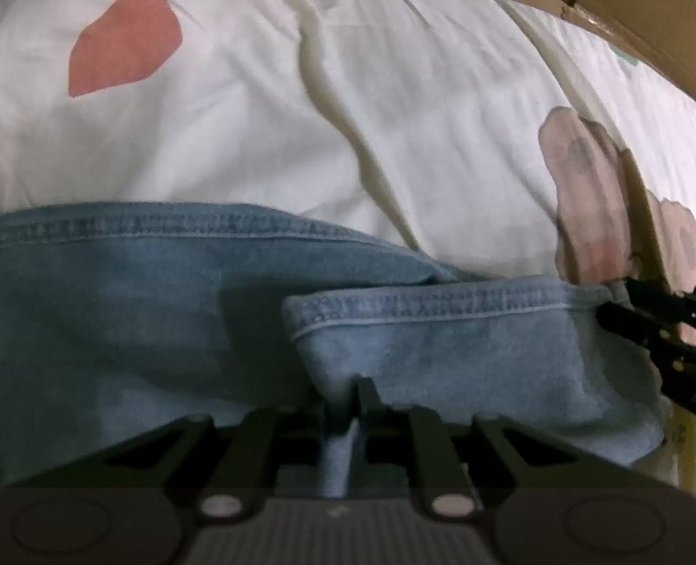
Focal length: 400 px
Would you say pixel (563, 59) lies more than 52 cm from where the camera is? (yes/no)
no

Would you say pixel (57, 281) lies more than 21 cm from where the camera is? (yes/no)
no

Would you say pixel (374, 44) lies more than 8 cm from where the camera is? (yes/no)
yes

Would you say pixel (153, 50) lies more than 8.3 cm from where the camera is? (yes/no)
yes

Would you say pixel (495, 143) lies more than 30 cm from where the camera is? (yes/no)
no

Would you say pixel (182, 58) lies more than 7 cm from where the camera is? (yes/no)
yes

